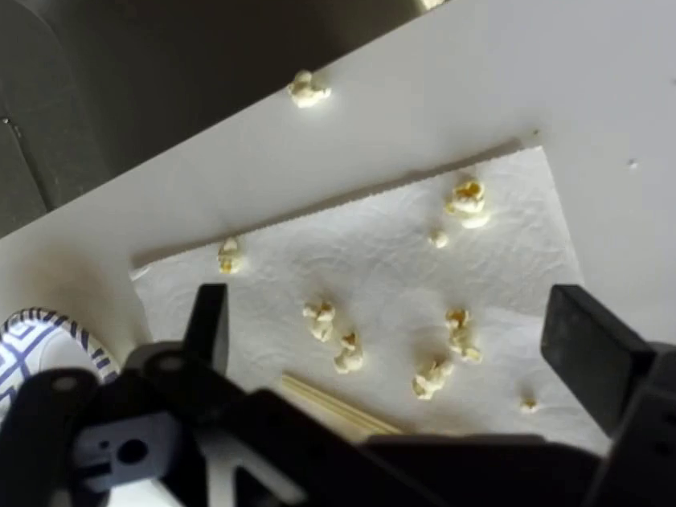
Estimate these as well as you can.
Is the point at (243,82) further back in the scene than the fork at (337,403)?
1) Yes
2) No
1
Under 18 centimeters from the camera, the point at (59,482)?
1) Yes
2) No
1
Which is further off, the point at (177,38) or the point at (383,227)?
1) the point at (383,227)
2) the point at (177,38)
2
